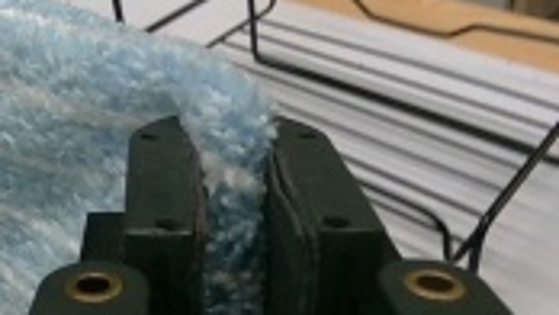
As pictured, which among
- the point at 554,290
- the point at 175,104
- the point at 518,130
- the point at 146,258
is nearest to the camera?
the point at 146,258

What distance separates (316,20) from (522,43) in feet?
0.454

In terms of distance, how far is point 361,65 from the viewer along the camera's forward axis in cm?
46.0

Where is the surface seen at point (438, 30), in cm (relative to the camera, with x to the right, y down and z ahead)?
(11.1, -9.2, 52.3)

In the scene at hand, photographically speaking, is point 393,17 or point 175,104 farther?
point 393,17

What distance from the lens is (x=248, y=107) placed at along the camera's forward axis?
0.359ft

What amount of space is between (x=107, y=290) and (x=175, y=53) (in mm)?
65

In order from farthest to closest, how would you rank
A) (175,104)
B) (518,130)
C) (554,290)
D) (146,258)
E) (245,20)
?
(245,20) → (518,130) → (554,290) → (175,104) → (146,258)

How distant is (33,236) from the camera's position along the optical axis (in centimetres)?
13.6

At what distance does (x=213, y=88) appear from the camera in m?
0.114

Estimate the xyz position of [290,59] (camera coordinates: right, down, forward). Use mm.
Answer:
(6, -65, 470)

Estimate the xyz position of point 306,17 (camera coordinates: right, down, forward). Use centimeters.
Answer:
(1.8, -10.2, 51.4)

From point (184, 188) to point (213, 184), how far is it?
1.4cm

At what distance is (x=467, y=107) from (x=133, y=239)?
367mm

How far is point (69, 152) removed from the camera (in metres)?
0.130

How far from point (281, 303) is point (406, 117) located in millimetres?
337

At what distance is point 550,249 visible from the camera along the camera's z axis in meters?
0.333

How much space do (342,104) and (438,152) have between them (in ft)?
0.221

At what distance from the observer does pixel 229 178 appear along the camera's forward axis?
0.327 ft

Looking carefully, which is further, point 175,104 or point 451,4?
point 451,4

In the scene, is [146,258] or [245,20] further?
[245,20]

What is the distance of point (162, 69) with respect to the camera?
4.77 inches

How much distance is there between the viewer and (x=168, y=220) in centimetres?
7.8
